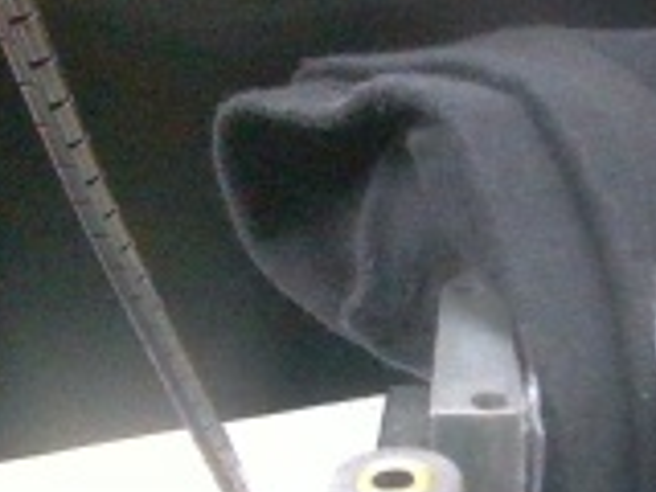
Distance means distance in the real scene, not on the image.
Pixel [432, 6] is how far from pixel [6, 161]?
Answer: 54.1 cm
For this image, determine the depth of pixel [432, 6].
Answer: 107.2 cm
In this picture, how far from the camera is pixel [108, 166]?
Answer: 115.7 cm
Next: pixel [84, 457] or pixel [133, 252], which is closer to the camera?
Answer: Pixel [133, 252]
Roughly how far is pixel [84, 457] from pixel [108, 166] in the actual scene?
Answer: 48.2 cm
